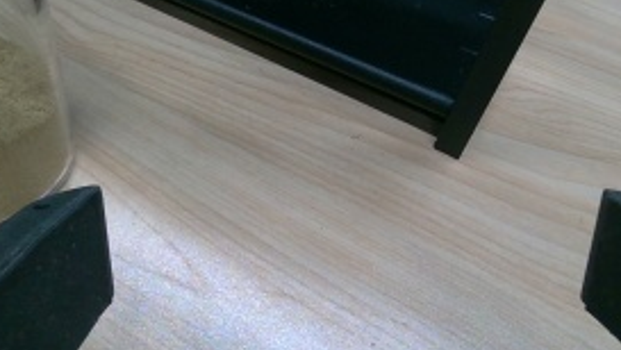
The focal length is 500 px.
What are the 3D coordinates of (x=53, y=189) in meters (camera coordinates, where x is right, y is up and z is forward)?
(-0.047, -0.003, 0.089)

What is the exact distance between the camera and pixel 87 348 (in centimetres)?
7.5

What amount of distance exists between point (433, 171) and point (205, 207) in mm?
53

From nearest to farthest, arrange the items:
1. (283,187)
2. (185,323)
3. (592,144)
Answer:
1. (185,323)
2. (283,187)
3. (592,144)

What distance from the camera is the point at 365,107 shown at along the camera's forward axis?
128 mm

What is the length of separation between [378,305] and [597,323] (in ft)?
0.143

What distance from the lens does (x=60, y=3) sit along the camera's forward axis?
134 mm

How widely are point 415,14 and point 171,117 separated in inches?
3.20

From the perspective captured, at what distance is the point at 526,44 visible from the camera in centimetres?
16.7

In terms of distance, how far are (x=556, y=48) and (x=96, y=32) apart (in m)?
0.147

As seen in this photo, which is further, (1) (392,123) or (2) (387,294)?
(1) (392,123)

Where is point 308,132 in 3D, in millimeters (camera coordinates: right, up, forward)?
(-1, 10, 117)

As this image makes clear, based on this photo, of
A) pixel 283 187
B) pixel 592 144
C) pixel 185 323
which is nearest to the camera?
pixel 185 323

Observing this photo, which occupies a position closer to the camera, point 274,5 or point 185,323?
point 185,323

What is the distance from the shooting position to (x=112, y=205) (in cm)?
9.4

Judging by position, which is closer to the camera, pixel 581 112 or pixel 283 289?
pixel 283 289

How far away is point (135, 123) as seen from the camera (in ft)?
0.357

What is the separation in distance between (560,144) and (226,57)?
0.303 feet

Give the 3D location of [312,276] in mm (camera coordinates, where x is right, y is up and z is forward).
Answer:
(0, -19, 91)

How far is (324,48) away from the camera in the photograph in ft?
0.417

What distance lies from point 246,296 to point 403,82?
0.067m

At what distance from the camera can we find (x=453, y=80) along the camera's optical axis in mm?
128

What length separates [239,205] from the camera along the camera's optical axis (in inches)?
3.90
